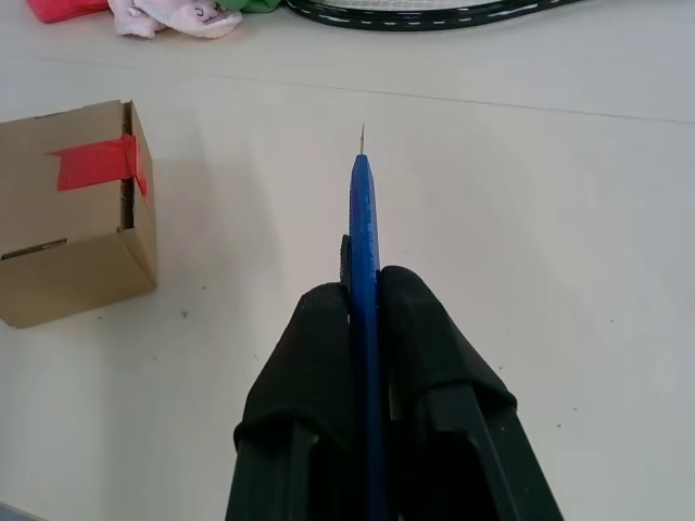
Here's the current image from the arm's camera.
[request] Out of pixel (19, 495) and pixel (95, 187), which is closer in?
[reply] pixel (19, 495)
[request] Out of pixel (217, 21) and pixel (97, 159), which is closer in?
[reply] pixel (97, 159)
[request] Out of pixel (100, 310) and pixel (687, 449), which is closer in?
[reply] pixel (687, 449)
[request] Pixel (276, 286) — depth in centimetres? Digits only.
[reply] 27.8
